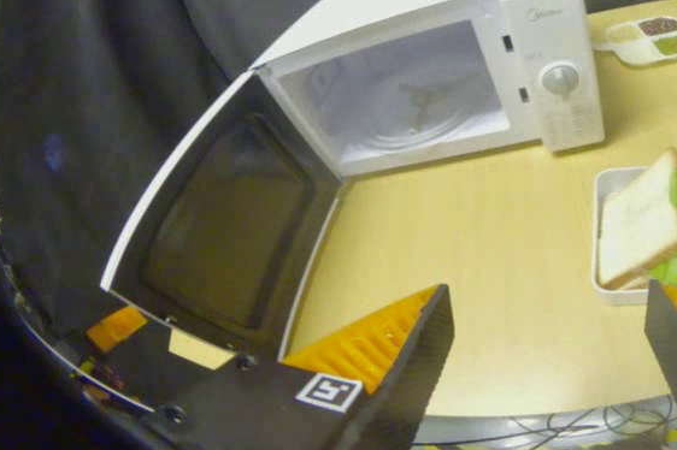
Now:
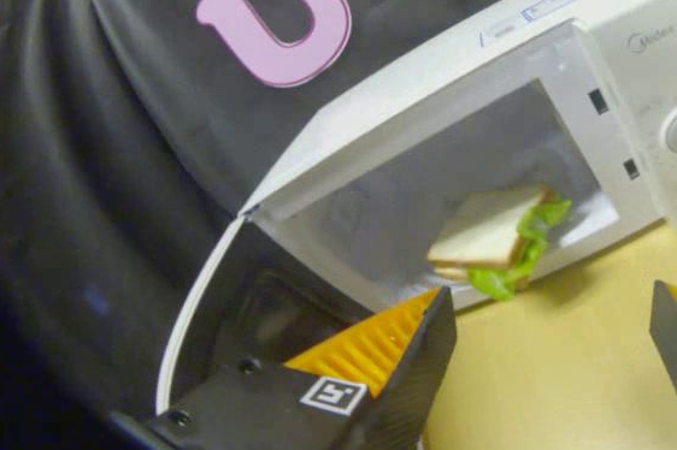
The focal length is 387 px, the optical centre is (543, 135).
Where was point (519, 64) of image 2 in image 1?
[461, 8]
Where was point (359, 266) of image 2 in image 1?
[322, 122]
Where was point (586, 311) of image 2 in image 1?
[467, 188]
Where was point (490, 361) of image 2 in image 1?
[390, 211]
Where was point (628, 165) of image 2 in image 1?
[521, 92]
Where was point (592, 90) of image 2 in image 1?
[504, 35]
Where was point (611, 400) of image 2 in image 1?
[455, 252]
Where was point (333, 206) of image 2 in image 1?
[315, 78]
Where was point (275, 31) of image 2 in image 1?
out of view
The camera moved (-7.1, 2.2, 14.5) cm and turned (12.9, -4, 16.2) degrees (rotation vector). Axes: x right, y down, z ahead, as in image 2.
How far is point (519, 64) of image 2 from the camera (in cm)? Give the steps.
In image 1: (461, 8)
Lens distortion: too large to triangulate
Estimated depth ≈ 26.3 cm
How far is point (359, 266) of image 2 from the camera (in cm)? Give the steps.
In image 1: (322, 122)
Lens distortion: too large to triangulate
Estimated depth ≈ 36.3 cm
